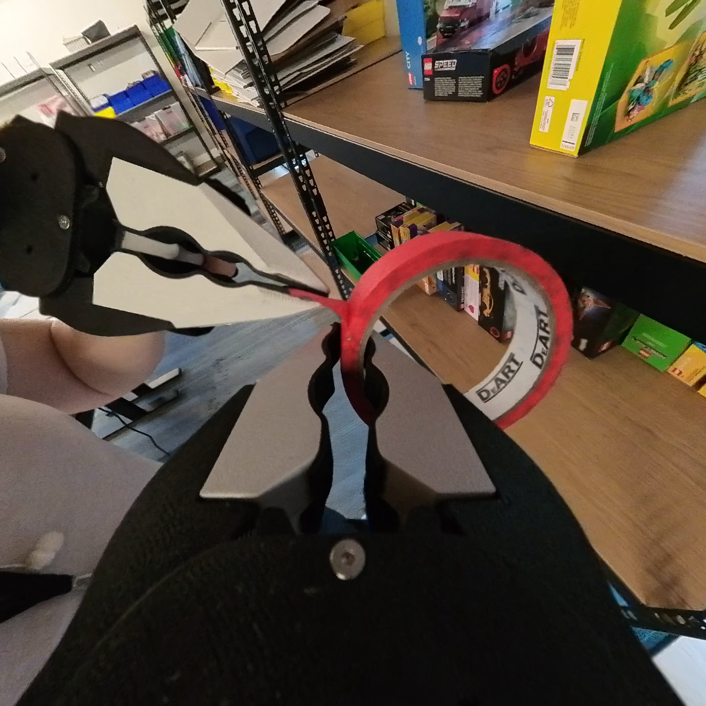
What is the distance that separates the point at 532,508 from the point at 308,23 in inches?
47.34

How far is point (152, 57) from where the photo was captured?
4319mm

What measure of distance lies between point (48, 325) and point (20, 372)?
67mm

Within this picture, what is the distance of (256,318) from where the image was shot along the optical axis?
0.406 ft

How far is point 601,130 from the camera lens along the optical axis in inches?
10.53

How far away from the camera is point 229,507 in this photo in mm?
62

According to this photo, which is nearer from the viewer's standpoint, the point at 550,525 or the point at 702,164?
the point at 550,525

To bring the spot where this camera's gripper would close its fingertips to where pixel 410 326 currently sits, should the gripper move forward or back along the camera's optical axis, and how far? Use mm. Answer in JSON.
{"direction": "forward", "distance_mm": 751}

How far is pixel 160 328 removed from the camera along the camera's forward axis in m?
0.13

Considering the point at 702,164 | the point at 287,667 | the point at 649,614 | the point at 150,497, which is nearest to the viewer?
the point at 287,667

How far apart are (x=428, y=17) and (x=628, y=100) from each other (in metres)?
0.42

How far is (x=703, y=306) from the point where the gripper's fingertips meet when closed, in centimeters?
23.4

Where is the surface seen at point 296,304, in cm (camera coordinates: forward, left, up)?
(12.0, 2.3, 2.0)

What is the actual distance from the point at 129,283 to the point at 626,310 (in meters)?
0.79

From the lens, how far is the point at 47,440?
0.740 ft

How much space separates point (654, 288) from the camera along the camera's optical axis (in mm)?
213

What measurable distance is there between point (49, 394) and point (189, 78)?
3584 millimetres

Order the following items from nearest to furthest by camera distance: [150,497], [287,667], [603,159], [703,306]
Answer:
1. [287,667]
2. [150,497]
3. [703,306]
4. [603,159]

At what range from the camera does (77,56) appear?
390.1cm

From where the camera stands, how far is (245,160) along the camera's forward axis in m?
2.04

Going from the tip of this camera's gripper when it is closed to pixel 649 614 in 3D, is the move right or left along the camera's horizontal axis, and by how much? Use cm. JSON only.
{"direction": "right", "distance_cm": 43.8}

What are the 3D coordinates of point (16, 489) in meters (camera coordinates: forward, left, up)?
(0.189, 0.214, -0.087)

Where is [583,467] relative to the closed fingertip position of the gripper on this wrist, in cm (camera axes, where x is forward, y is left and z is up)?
(40.9, -43.8, -23.0)

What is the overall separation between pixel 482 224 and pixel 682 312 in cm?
19.5

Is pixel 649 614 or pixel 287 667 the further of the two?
pixel 649 614

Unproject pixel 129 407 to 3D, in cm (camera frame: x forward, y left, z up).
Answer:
(186.2, 140.4, -34.3)

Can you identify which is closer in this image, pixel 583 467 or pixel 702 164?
pixel 702 164
